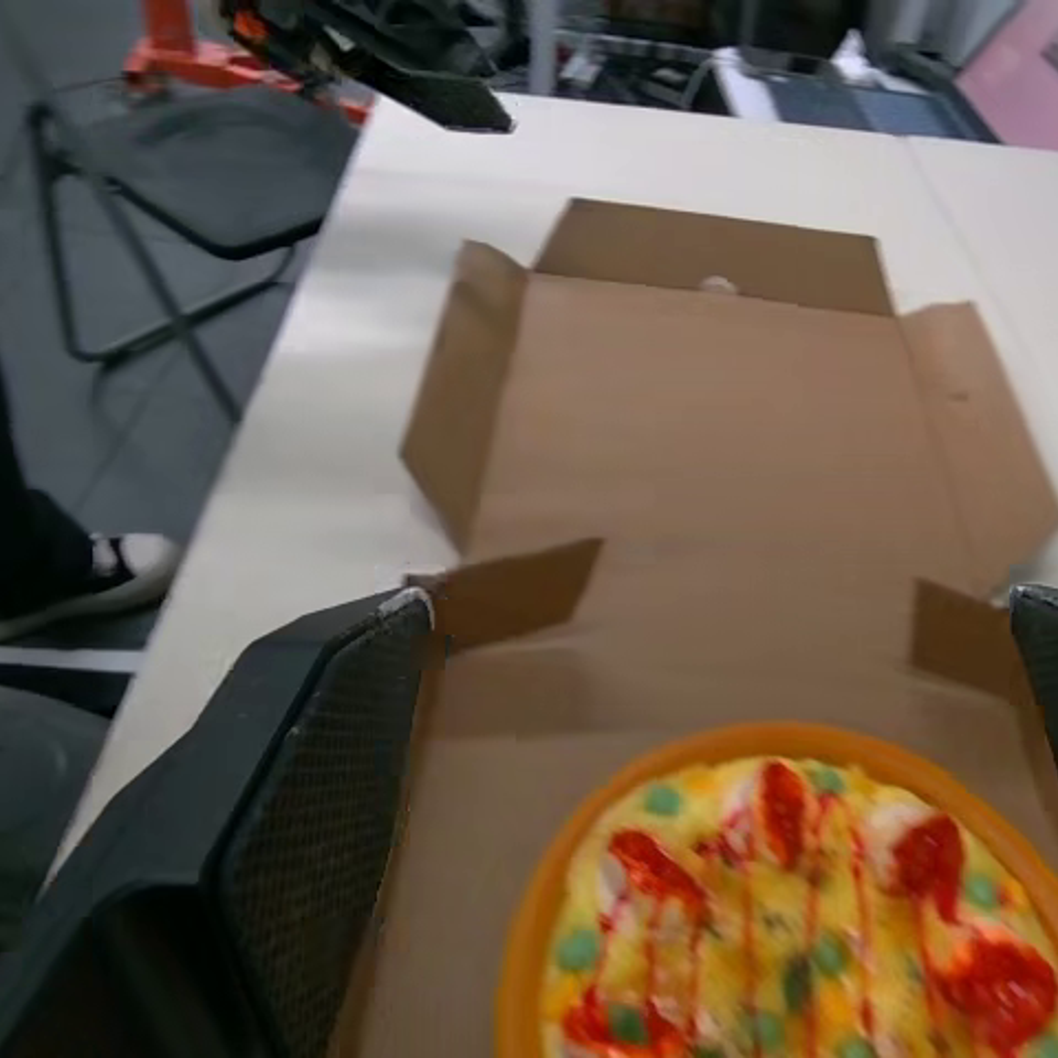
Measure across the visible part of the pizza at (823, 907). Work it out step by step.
Actual span ≈ 12.9 cm
Endpoints: (560, 907), (1032, 907)
Span in pixels = 1032 − 560 = 472 px
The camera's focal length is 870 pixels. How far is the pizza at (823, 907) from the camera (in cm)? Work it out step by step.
Depth = focal length × actual span / span in pixels = 870 × 12.9 / 472 = 23.8 cm
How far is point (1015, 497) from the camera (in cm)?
38.4
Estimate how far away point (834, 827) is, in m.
0.239
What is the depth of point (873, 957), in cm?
21.8
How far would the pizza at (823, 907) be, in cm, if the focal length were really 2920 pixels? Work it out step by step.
Depth = focal length × actual span / span in pixels = 2920 × 12.9 / 472 = 79.8 cm
